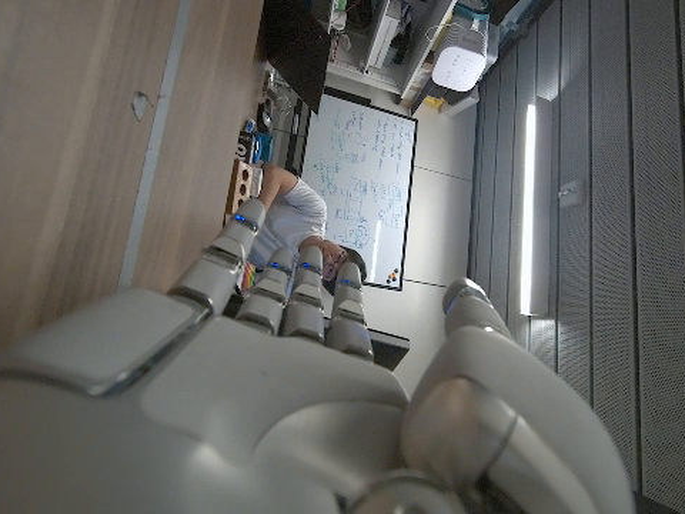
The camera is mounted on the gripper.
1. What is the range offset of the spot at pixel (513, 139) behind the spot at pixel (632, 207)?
Roughly 2.9 feet
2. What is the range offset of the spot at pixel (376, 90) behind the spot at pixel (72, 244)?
Roughly 7.5 feet
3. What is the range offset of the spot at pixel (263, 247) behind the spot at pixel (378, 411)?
Roughly 4.4 feet
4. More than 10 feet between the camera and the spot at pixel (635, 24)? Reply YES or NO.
NO
